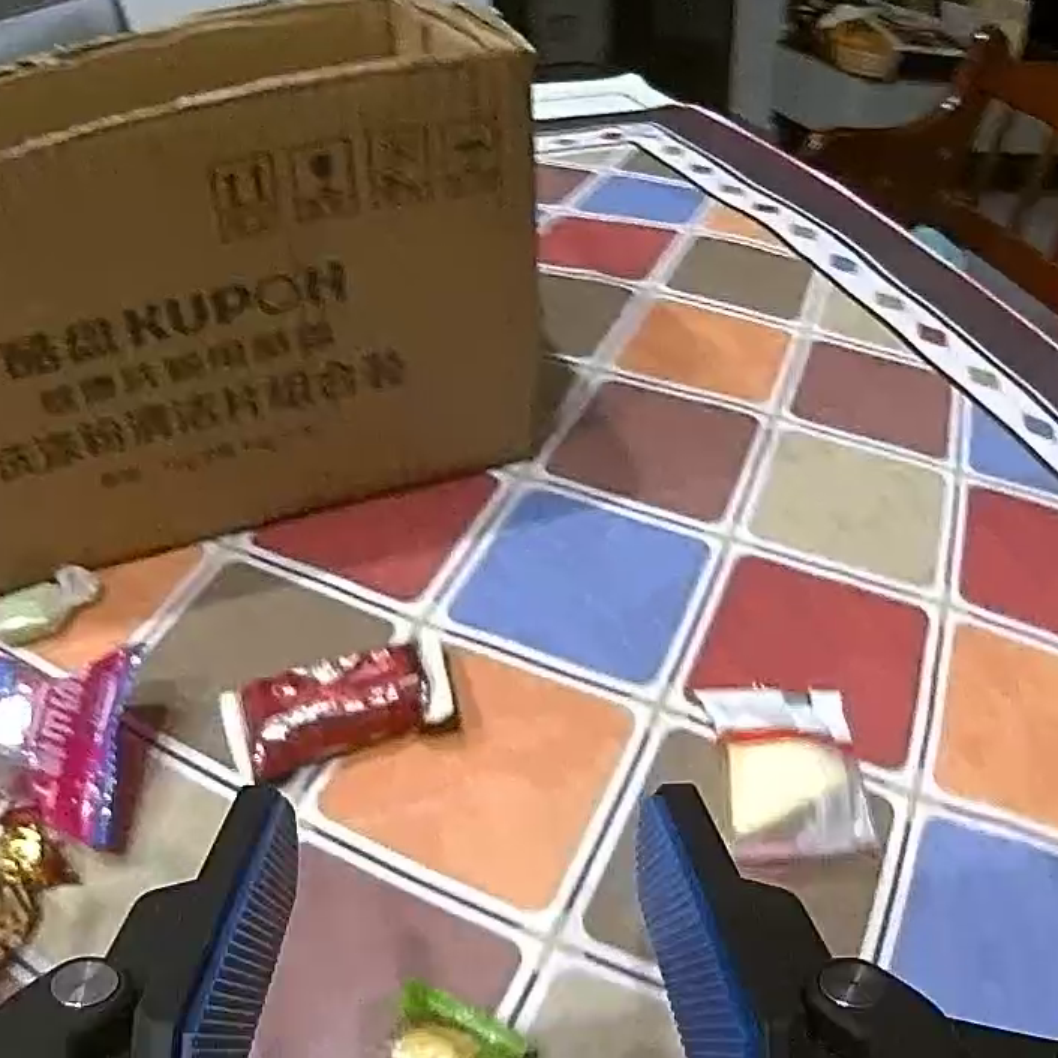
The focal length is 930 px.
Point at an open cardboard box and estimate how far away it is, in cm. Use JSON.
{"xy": [168, 291], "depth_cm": 24.1}
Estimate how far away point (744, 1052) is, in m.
0.073
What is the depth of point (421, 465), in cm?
31.7
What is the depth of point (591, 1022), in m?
0.190
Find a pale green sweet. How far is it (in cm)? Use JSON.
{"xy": [35, 607], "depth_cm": 28.1}
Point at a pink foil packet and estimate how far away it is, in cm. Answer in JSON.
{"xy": [23, 726], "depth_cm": 22.4}
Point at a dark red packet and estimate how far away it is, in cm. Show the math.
Pixel: (339, 709)
Opposite edges: (230, 742), (448, 676)
Span in the image = √((448 - 230)² + (742 - 676)²) = 228 px
Real span ≈ 6.3 cm
Distance = focal length · real span / span in the image = 930 · 6.3 / 228 = 25.7 cm
